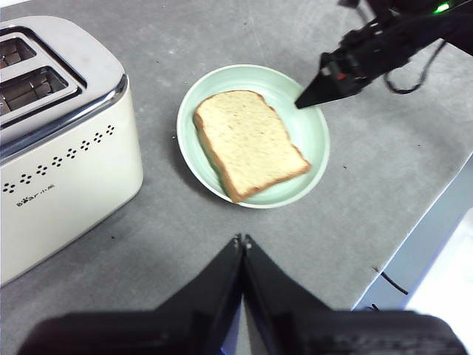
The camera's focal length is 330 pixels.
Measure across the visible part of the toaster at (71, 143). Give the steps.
Real size ≈ 23.3 cm
Edge pixels: (71, 21), (71, 242)
Apparent size = 242 − 21 = 221 px
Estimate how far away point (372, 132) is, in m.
0.57
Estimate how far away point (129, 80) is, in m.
0.57
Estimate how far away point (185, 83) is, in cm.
58.1
